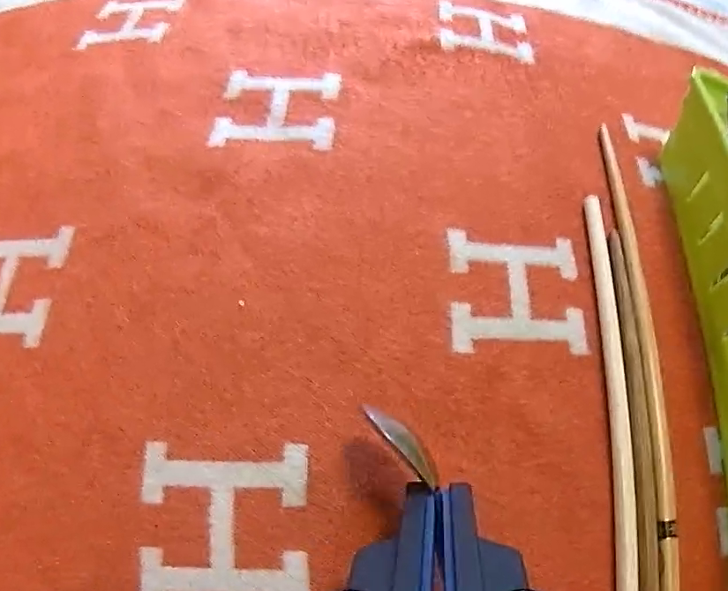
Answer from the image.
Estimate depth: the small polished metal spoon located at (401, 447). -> Close to 13.1 cm.
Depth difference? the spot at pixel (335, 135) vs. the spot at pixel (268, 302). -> 3.5 cm, approximately.
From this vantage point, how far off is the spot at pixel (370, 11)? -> Depth: 24.1 cm.
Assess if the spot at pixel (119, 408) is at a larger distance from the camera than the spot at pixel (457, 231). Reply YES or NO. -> NO
